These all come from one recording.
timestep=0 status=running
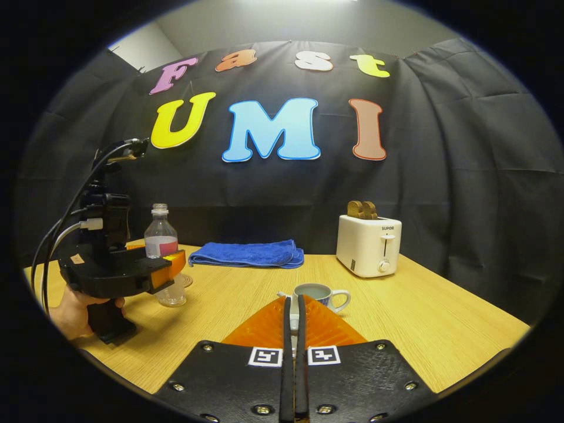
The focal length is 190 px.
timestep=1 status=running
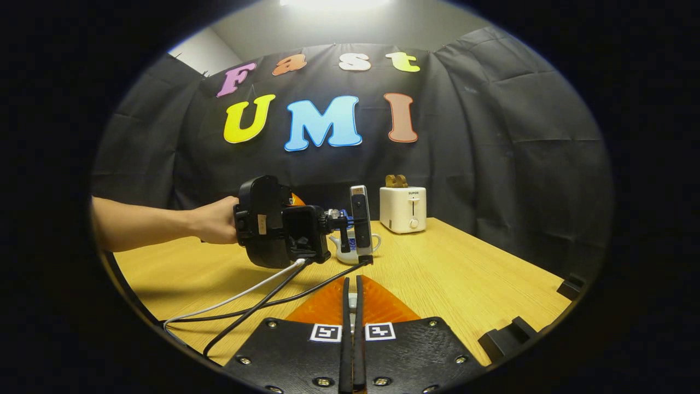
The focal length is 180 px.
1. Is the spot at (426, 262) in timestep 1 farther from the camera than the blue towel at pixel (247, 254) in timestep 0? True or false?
false
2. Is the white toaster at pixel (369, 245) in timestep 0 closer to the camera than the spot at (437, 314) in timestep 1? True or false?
false
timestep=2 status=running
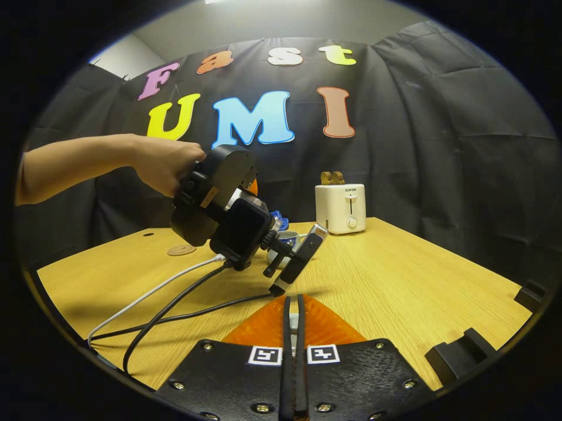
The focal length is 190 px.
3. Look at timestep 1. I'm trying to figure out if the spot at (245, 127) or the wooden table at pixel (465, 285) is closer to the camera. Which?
the wooden table at pixel (465, 285)
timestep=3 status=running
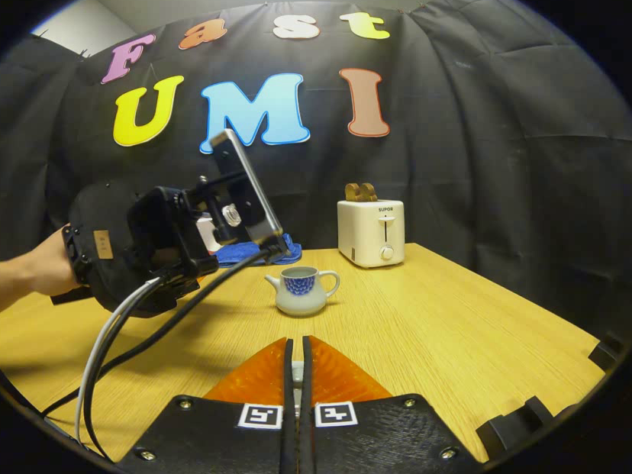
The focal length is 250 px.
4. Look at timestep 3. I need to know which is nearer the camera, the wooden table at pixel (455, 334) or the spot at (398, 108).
the wooden table at pixel (455, 334)
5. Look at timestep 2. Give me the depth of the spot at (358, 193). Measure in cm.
approximately 50.6 cm
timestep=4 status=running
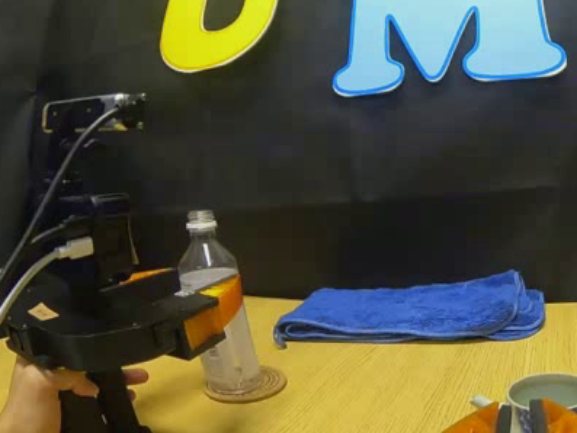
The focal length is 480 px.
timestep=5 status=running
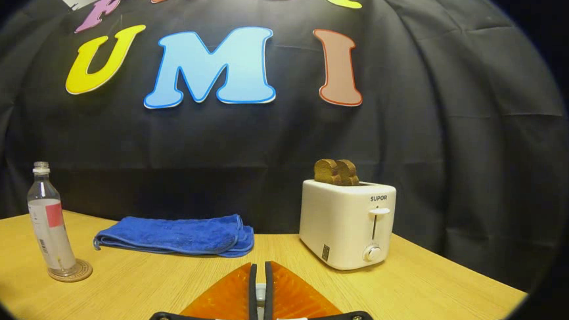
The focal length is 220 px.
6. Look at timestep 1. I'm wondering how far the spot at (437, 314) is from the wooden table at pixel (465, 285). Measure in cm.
approximately 9.3 cm
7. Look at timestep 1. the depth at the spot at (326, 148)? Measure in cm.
approximately 72.6 cm
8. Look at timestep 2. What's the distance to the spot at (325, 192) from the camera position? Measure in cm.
approximately 56.0 cm
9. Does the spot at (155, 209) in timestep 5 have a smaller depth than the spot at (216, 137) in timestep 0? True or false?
true
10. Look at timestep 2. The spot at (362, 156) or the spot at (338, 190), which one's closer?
the spot at (338, 190)
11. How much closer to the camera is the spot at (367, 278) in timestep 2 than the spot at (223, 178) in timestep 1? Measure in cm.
45.0 cm
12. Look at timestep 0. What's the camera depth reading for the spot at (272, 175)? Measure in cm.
approximately 63.3 cm
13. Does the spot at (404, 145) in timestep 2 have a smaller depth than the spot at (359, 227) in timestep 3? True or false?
false
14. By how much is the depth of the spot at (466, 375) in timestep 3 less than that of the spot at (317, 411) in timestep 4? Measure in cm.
23.9 cm
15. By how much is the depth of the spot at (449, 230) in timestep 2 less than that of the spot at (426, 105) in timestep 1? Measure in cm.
24.2 cm
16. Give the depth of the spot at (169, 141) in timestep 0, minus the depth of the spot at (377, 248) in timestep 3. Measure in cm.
10.0 cm
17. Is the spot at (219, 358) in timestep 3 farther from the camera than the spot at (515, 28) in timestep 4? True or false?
false
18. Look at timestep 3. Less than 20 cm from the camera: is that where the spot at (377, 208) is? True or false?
false
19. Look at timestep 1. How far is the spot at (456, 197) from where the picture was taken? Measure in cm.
approximately 69.0 cm
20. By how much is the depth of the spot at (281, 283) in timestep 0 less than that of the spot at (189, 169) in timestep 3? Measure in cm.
25.4 cm
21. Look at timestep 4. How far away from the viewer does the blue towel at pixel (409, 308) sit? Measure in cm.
approximately 57.9 cm
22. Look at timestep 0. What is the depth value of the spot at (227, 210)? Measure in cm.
approximately 65.5 cm
